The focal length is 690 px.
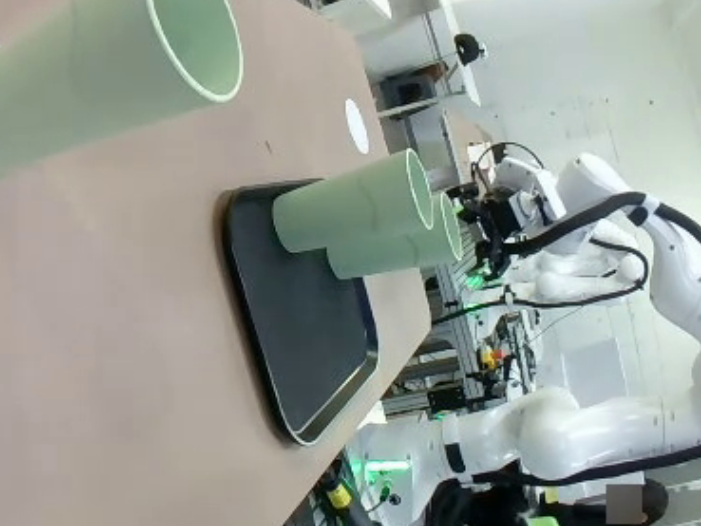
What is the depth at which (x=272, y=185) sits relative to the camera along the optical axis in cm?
71.4

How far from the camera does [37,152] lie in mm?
349

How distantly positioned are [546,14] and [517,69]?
675 millimetres

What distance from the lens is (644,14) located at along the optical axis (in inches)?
199.11

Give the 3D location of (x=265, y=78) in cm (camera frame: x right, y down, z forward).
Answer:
(-10.2, -22.1, 80.2)

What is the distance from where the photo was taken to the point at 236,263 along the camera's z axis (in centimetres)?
60.7

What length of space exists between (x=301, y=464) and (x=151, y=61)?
474 mm

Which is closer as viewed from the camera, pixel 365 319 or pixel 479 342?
pixel 365 319

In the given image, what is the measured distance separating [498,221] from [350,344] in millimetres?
331

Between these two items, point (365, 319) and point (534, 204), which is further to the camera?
point (534, 204)

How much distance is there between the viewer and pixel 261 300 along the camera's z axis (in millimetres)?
661

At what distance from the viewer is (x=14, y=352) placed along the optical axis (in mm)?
357

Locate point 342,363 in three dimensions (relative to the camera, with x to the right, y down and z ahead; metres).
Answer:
(-0.009, 0.120, 0.814)

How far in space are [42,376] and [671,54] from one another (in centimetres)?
561.2

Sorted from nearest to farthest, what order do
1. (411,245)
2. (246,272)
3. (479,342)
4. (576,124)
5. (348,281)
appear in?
1. (246,272)
2. (411,245)
3. (348,281)
4. (479,342)
5. (576,124)

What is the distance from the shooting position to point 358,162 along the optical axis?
1089mm

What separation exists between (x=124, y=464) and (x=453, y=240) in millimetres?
493

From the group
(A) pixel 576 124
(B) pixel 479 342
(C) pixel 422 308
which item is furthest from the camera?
(A) pixel 576 124

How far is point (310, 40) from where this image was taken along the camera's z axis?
1006mm

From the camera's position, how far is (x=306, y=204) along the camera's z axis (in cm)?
71.0

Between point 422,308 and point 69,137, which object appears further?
point 422,308

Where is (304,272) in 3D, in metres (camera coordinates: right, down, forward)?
(-0.051, 0.010, 0.772)

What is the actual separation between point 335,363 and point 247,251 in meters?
0.207
